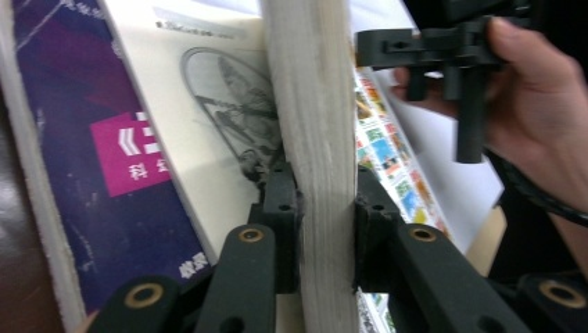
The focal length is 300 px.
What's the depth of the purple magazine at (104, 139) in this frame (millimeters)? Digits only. 93
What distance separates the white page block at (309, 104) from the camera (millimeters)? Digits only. 91
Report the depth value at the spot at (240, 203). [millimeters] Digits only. 100
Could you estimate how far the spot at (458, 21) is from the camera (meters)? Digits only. 0.244
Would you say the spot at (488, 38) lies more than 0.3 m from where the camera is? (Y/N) N
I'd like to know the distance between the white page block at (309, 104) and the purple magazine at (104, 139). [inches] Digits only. 2.5
